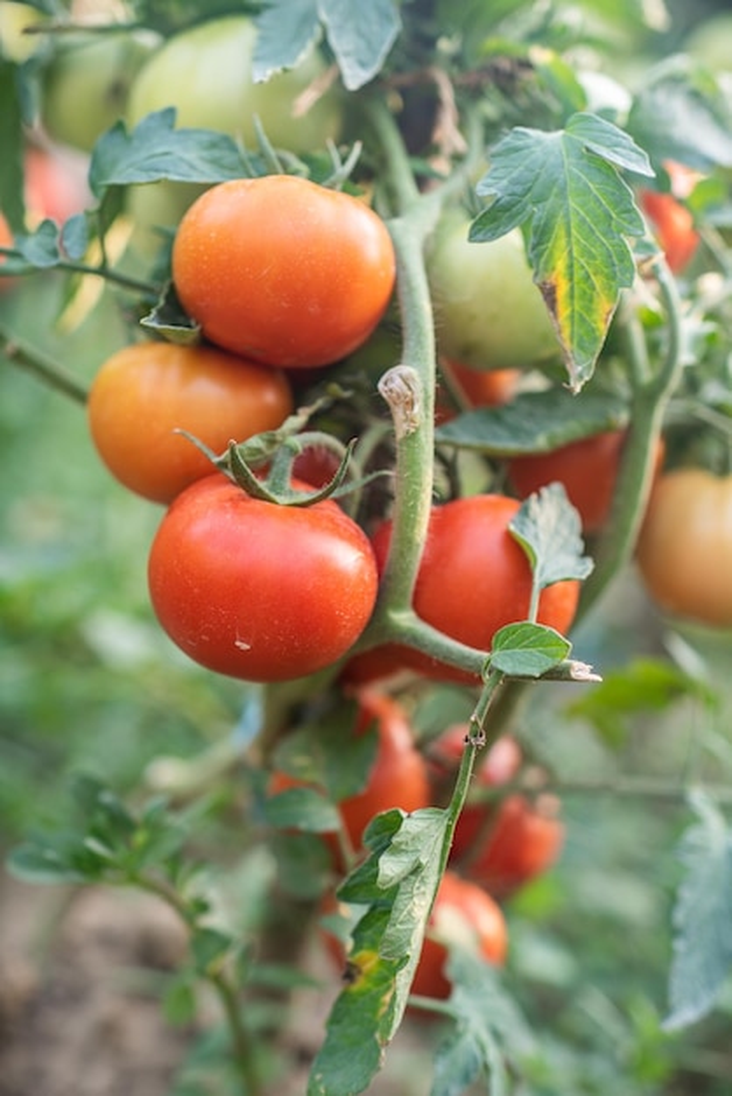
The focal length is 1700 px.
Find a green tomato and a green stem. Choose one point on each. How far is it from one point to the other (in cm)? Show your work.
Green tomato: at (233, 90), depth ≈ 60.8 cm
Green stem: at (638, 452), depth ≈ 61.1 cm
Difference in the image plane ≈ 19.4 cm
Depth difference = 61.1 - 60.8 = 0.3 cm
Straight-line distance = √(difference in the image plane² + depth difference²) = √(19.4² + 0.3²) = 19.4 cm
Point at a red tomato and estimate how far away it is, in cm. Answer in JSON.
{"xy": [260, 582], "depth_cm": 50.8}
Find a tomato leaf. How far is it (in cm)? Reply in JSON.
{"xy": [568, 224], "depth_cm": 51.3}
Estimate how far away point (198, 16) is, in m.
0.641
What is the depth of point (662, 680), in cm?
74.9
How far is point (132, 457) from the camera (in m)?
0.565
